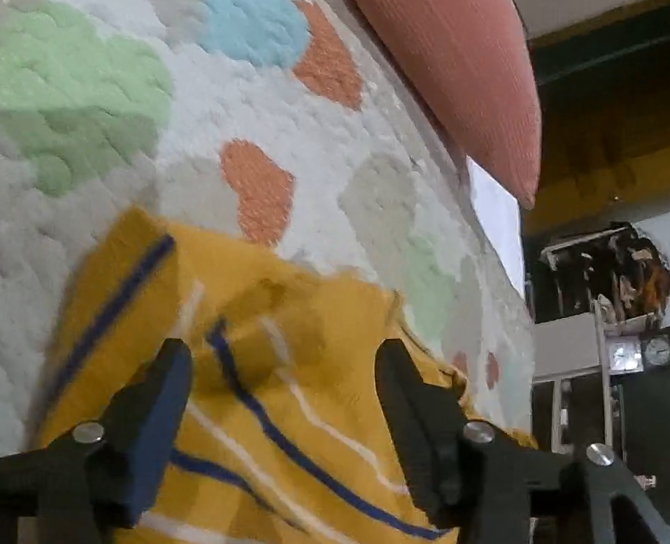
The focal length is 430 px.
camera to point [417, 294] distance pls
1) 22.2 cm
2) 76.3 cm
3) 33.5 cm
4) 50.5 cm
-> 3
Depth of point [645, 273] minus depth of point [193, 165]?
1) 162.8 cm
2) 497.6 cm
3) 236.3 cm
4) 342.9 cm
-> 1
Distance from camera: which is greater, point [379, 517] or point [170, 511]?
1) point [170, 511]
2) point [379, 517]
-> 2
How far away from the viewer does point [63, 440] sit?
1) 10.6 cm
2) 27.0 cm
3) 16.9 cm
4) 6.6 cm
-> 4
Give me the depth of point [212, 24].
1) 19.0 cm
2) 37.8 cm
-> 1
